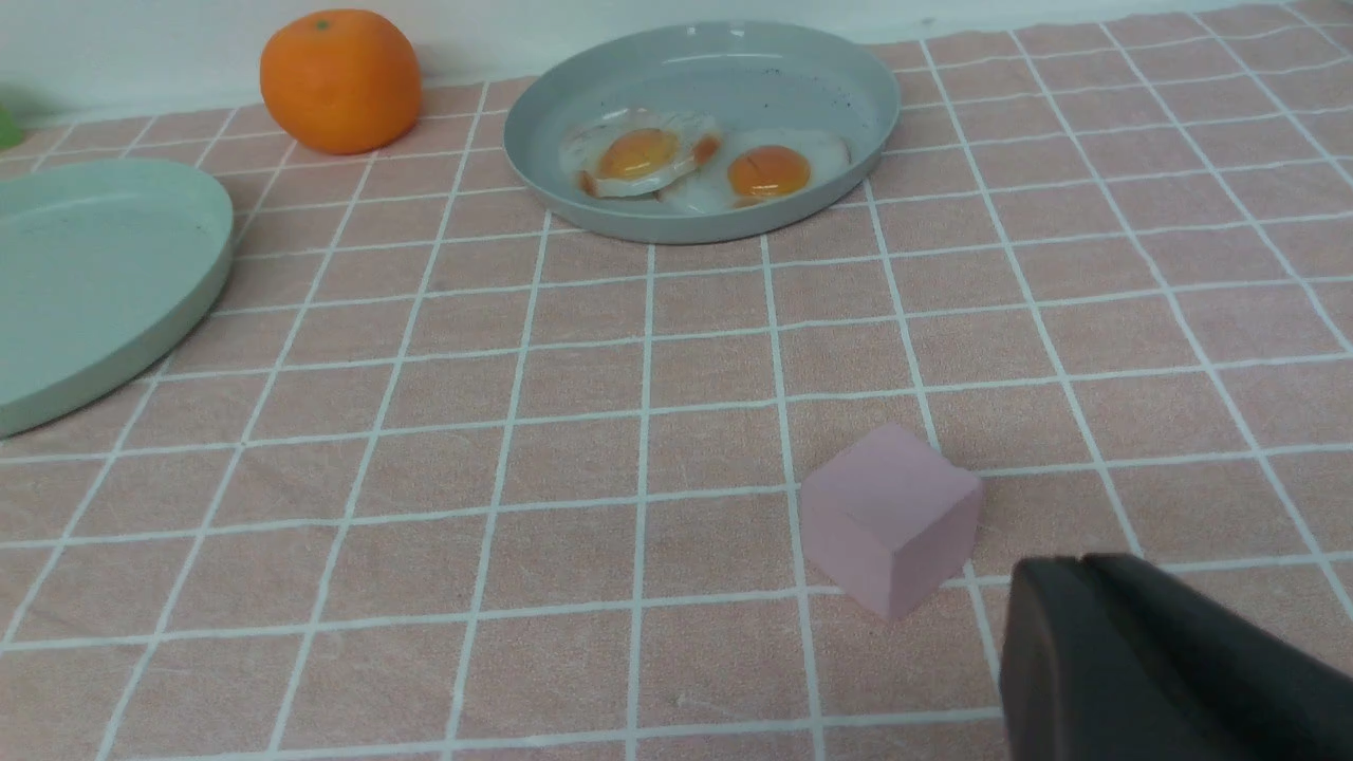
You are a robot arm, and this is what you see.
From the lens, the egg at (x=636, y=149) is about 17.6 inches away.
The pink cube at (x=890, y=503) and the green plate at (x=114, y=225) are 16.1 inches apart.
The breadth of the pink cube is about 1.9 inches.
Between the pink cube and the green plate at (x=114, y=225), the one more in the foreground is the pink cube.
